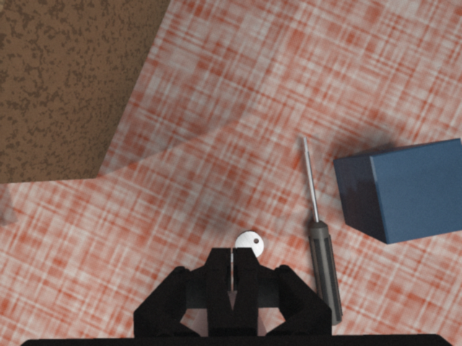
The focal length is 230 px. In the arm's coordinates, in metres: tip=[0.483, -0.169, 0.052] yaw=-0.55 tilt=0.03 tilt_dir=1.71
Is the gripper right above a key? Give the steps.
Key: pixel (248, 241)
Where the gripper would land: (232, 240)
Gap right in the image ≈ 0.010 m
Gap up in the image ≈ 0.000 m
Image right, in the arm's axes = (cos(yaw), sin(yaw)) = (cos(-0.55), sin(-0.55)) = (0.853, -0.523)
Image up, in the arm's axes = (-sin(yaw), cos(yaw)) = (0.523, 0.853)
Move = gap right × image right + gap up × image up = 0.010 × (0.853, -0.523) + 0.000 × (0.523, 0.853) = (0.009, -0.005) m
Goal = tip + move = (0.483, -0.169) + (0.009, -0.005) = (0.492, -0.174) m
Length of the move = √(0.009² + (-0.005)²) = 0.010 m
Lined up (within 0.02 m)? 0.010 < 0.02, so yes
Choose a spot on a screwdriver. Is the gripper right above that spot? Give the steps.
Screwdriver: pixel (322, 251)
Where the gripper would land: (232, 240)
Gap right in the image ≈ 0.059 m
Gap up in the image ≈ -0.004 m
Image right, in the arm's axes = (cos(yaw), sin(yaw)) = (cos(-0.55), sin(-0.55)) = (0.853, -0.523)
Image up, in the arm's axes = (-sin(yaw), cos(yaw)) = (0.523, 0.853)
Move = gap right × image right + gap up × image up = 0.059 × (0.853, -0.523) + (-0.004) × (0.523, 0.853) = (0.048, -0.034) m
Goal = tip + move = (0.483, -0.169) + (0.048, -0.034) = (0.531, -0.203) m
Length of the move = √(0.048² + (-0.034)²) = 0.059 m
Lined up (within 0.02 m)? 0.059 ≥ 0.02, so no
